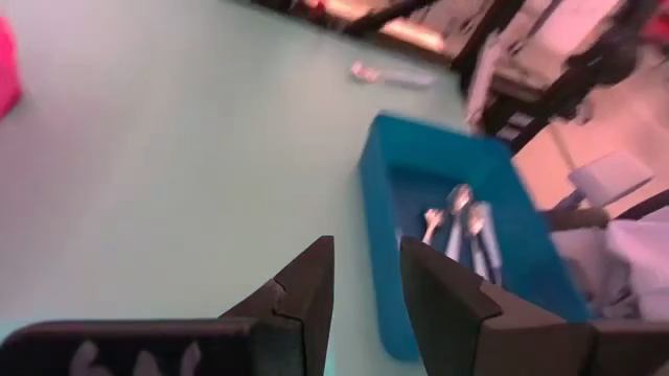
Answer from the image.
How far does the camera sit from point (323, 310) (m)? 0.079
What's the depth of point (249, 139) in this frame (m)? 0.386
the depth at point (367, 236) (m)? 0.358
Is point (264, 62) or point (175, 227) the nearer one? point (175, 227)
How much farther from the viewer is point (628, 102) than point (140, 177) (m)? 3.683
